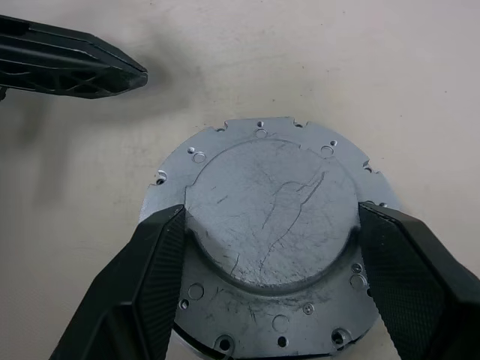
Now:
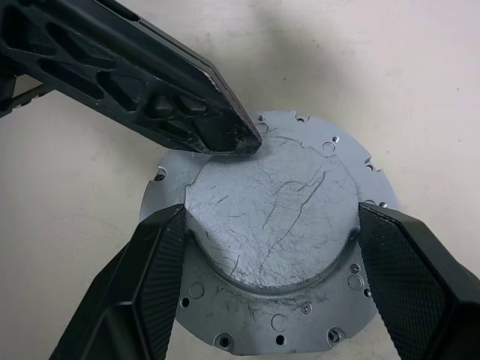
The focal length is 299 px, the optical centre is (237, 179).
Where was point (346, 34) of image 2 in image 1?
[328, 54]
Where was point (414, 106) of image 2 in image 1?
[403, 112]
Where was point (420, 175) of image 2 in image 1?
[418, 176]
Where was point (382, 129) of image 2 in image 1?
[374, 136]
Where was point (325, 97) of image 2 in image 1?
[314, 112]
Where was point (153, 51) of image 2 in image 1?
moved
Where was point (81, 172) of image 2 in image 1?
[83, 204]
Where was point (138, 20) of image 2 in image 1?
moved
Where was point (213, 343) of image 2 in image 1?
moved
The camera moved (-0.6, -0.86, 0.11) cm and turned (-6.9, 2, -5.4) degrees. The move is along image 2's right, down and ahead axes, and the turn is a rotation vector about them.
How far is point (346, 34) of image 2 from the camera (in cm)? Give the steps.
Same point in image 1: (328, 54)
Lens distortion: small
With the camera's turn undone = (328, 54) rotated by (6.9, -2, 5.4) degrees = (335, 20)
Parallax in y = 20 - 34 = -14 px
Pixels from centre = 20 - 179 = -159 px
Depth = (focal length · move down - pixels from centre · move ahead) / parallax = (299 · (-0.86) - (-159) · 0.11) / (-14) = (-257.14 - (-17.49)) / (-14) = -239.65 / (-14) = 17.1 cm
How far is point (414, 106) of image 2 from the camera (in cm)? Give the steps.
Same point in image 1: (403, 112)
Lens distortion: small
With the camera's turn undone = (403, 112) rotated by (6.9, -2, 5.4) degrees = (402, 91)
Parallax in y = 91 - 106 = -15 px
Pixels from centre = 91 - 179 = -88 px
Depth = (focal length · move down - pixels from centre · move ahead) / parallax = (299 · (-0.86) - (-88) · 0.11) / (-15) = (-257.14 - (-9.68)) / (-15) = -247.46 / (-15) = 16.5 cm
